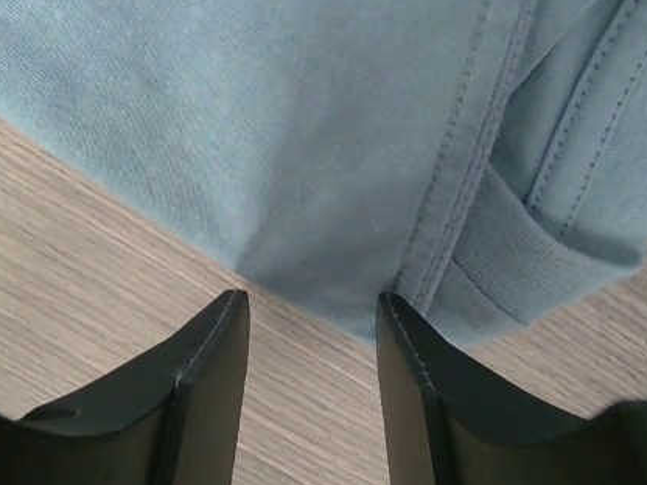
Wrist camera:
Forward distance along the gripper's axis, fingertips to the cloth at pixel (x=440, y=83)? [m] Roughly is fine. 0.02 meters
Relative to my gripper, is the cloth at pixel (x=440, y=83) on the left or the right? right
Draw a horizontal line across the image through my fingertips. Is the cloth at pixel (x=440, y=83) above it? yes
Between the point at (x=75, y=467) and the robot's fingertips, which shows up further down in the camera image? the point at (x=75, y=467)
